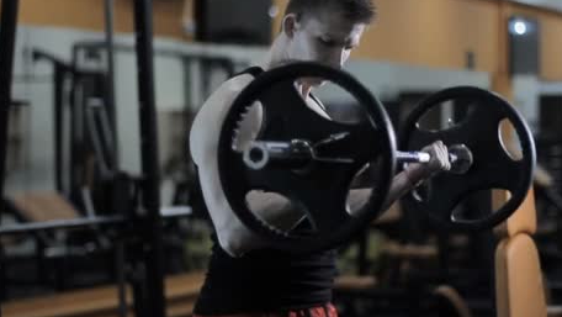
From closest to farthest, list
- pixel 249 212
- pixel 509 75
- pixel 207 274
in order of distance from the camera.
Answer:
pixel 249 212
pixel 207 274
pixel 509 75

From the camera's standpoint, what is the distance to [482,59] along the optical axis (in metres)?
10.6

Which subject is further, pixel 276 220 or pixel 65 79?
pixel 65 79

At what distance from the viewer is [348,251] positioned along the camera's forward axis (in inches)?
283

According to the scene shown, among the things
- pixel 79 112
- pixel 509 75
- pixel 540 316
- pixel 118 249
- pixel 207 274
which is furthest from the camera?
pixel 509 75

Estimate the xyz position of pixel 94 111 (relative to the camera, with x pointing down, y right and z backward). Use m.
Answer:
(-0.29, -1.16, -6.49)

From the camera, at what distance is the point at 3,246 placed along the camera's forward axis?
632 cm

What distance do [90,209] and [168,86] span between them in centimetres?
182

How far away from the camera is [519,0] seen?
1107 centimetres

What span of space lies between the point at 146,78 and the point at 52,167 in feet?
12.2

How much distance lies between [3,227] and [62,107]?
349cm

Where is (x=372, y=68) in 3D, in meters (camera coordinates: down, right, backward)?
(-0.77, 0.78, -8.84)

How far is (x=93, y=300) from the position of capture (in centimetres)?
588

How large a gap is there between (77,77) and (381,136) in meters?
5.66

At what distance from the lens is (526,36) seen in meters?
11.3

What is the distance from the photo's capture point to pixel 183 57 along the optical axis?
749 cm

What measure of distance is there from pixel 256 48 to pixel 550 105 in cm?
498

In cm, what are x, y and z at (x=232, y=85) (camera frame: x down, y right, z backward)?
(-10, -7, -147)

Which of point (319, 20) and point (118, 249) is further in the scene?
point (118, 249)

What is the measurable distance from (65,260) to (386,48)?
363 centimetres

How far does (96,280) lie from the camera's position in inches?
258

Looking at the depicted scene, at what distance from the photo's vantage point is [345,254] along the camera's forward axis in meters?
7.17

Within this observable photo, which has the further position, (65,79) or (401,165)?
(65,79)
